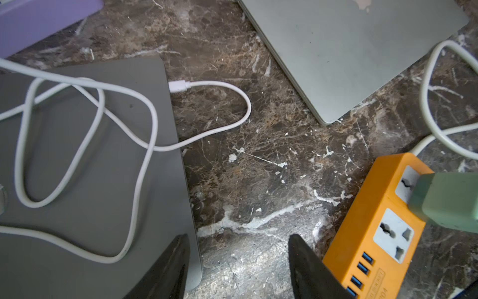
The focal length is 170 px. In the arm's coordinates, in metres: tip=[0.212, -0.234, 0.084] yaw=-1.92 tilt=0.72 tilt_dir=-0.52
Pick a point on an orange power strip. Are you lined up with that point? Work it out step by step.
Orange power strip: pixel (367, 232)
Spot straight below the gripper: (225, 221)
Gap right in the picture: about 0.126 m
Gap up in the picture: about -0.007 m
Picture right, in the arm's axes = (cos(yaw), sin(yaw)) = (cos(-1.92), sin(-1.92)) = (-0.342, -0.940)
Picture up, in the arm's axes = (-sin(yaw), cos(yaw)) = (0.940, -0.342)
Move = gap right * picture right + gap up * picture up = 0.126 * (-0.342, -0.940) + (-0.007) * (0.940, -0.342) = (-0.050, -0.116) m
Target = tip + move = (0.212, -0.234) + (-0.050, -0.116) = (0.162, -0.350) m
Distance to move = sqrt((-0.050)^2 + (-0.116)^2) = 0.126 m
Lined up (within 0.02 m)? 0.126 >= 0.02, so no
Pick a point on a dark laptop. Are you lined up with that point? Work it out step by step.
Dark laptop: pixel (91, 168)
Spot straight below the gripper: (225, 221)
Gap right in the picture: about -0.122 m
Gap up in the picture: about 0.045 m
Picture right, in the arm's axes = (cos(yaw), sin(yaw)) = (cos(-1.92), sin(-1.92)) = (-0.342, -0.940)
Picture up, in the arm's axes = (-sin(yaw), cos(yaw)) = (0.940, -0.342)
Move = gap right * picture right + gap up * picture up = -0.122 * (-0.342, -0.940) + 0.045 * (0.940, -0.342) = (0.084, 0.099) m
Target = tip + move = (0.212, -0.234) + (0.084, 0.099) = (0.296, -0.135) m
Distance to move = sqrt(0.084^2 + 0.099^2) = 0.130 m
Lined up (within 0.02 m)? 0.130 >= 0.02, so no
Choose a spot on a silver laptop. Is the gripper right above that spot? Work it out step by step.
Silver laptop: pixel (349, 52)
Spot straight below the gripper: (225, 221)
Gap right in the picture: about 0.148 m
Gap up in the picture: about 0.184 m
Picture right, in the arm's axes = (cos(yaw), sin(yaw)) = (cos(-1.92), sin(-1.92)) = (-0.342, -0.940)
Picture up, in the arm's axes = (-sin(yaw), cos(yaw)) = (0.940, -0.342)
Move = gap right * picture right + gap up * picture up = 0.148 * (-0.342, -0.940) + 0.184 * (0.940, -0.342) = (0.122, -0.202) m
Target = tip + move = (0.212, -0.234) + (0.122, -0.202) = (0.334, -0.436) m
Distance to move = sqrt(0.122^2 + (-0.202)^2) = 0.236 m
Lined up (within 0.02 m)? 0.236 >= 0.02, so no
